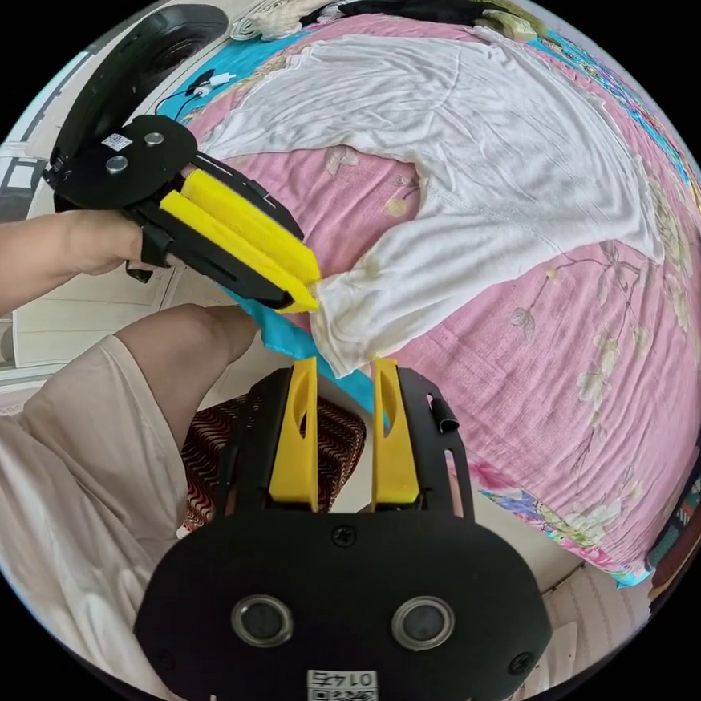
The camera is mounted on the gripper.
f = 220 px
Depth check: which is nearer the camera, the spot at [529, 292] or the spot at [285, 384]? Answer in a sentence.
The spot at [285, 384] sits closer.
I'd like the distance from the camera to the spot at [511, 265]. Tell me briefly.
14.0 cm.
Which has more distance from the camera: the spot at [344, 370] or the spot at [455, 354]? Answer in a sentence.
The spot at [344, 370] is further away.
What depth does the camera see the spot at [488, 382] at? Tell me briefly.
Roughly 15.6 cm from the viewpoint.
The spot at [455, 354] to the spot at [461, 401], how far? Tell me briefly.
Around 3.8 cm, point to point.
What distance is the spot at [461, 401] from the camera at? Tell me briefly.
Estimated at 16.4 cm.
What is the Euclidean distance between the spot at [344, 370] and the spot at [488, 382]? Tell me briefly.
Roughly 12.2 cm.
